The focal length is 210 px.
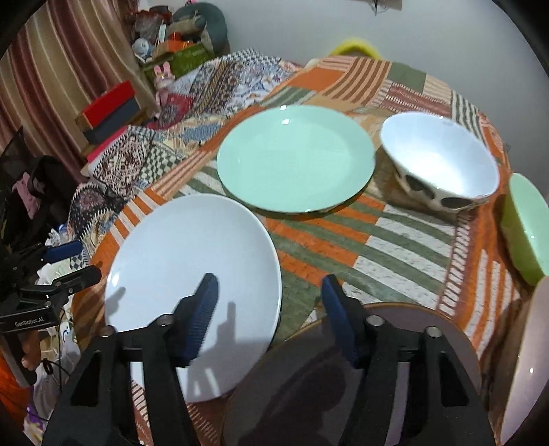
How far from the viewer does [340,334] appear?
0.08 meters

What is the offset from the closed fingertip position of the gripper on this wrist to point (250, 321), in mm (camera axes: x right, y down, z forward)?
(-14, 30, 12)

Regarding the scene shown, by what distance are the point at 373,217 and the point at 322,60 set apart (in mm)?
656

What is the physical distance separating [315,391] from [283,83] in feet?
2.10

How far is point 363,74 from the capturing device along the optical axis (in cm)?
44.1

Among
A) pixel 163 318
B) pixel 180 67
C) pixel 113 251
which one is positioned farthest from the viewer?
pixel 180 67

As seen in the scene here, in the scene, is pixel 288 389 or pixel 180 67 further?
pixel 180 67

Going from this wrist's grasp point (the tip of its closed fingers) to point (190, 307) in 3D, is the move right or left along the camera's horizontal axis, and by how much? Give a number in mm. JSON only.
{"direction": "left", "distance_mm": 36}

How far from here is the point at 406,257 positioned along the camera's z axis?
0.14 meters

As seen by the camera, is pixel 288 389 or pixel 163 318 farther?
pixel 288 389

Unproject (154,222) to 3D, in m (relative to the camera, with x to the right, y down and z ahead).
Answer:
(-0.127, -0.006, 0.212)

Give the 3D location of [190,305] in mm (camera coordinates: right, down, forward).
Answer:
(-36, 35, 87)

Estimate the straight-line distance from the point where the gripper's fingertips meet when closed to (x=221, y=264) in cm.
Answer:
6.4

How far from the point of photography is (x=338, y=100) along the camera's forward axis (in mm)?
406

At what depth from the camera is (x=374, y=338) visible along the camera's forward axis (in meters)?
0.07

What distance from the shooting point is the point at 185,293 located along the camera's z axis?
0.568 ft

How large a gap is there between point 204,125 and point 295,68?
42.2 cm

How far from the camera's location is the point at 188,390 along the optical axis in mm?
118

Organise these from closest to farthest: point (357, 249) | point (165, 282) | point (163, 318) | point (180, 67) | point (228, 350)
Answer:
point (163, 318) < point (228, 350) < point (357, 249) < point (165, 282) < point (180, 67)

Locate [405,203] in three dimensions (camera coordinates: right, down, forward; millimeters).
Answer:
(135, -24, 178)

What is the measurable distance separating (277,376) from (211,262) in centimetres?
11.1

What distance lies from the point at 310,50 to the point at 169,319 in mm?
1541

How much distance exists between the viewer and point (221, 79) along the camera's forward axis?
0.65 metres

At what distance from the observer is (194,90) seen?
65.7 centimetres

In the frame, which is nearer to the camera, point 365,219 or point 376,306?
point 376,306

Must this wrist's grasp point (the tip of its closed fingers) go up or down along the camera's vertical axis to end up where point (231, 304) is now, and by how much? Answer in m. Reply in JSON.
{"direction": "down", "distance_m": 0.023}

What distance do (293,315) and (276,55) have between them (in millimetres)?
1595
